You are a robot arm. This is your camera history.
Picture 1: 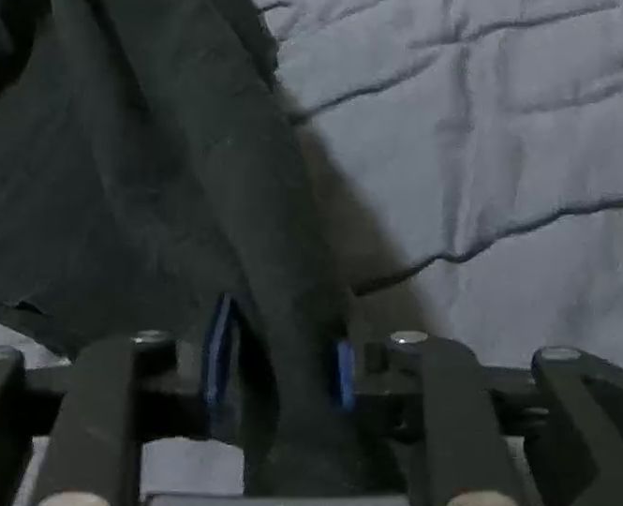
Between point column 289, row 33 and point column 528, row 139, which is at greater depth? I think point column 289, row 33.
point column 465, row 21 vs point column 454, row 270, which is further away Point column 465, row 21 is further away.
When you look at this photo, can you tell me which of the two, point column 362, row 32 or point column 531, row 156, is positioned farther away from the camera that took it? Probably point column 362, row 32.
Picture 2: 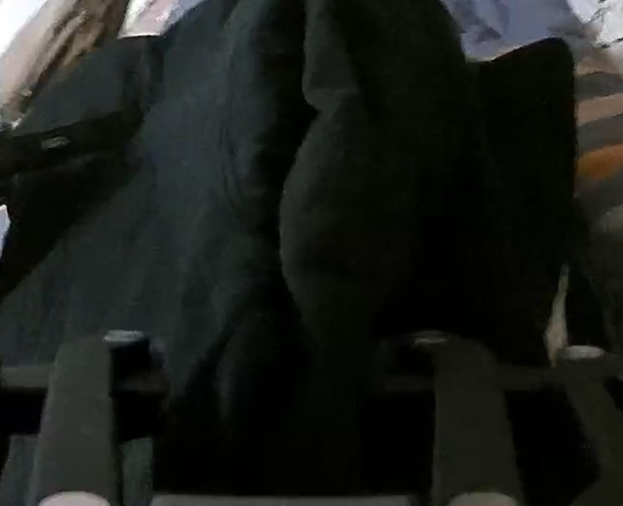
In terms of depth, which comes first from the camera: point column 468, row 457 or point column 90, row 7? Point column 468, row 457, I think.
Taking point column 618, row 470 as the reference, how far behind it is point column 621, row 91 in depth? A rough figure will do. 30 centimetres, approximately.
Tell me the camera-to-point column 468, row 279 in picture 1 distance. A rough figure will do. Close to 21 centimetres.
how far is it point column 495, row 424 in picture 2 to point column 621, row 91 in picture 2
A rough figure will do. I'd say 34 centimetres.
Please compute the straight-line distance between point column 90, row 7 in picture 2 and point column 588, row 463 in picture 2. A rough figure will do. Around 160 centimetres, point to point.
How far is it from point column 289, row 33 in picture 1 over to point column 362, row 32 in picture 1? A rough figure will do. Just about 5 centimetres.
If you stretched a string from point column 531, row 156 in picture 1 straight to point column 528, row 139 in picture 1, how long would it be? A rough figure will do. Around 1 centimetre.
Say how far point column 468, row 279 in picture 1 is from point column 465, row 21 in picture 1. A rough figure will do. roughly 14 centimetres
